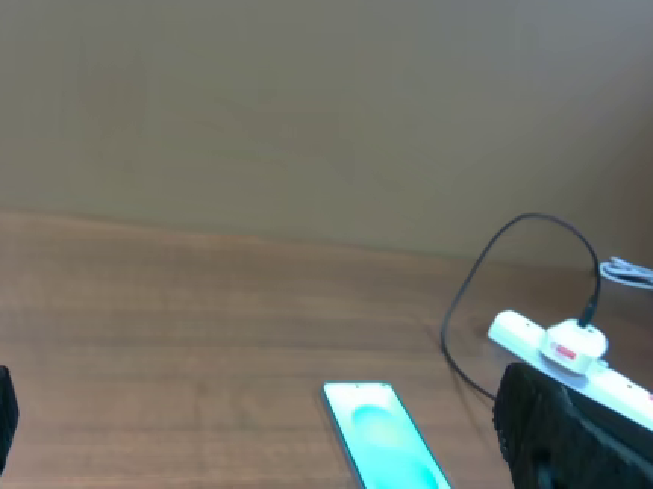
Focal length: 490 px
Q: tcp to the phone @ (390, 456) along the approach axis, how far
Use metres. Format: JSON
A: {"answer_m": 0.186}
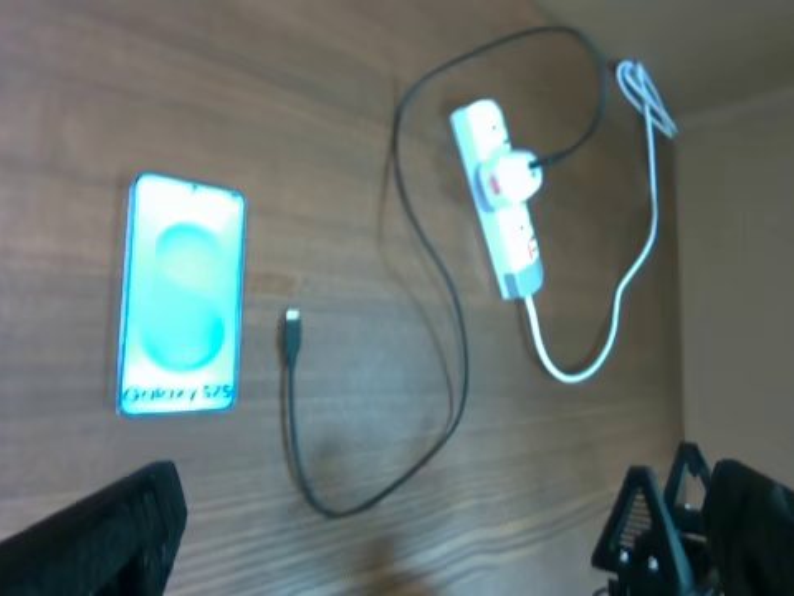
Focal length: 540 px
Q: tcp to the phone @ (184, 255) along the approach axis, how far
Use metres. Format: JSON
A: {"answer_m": 0.246}
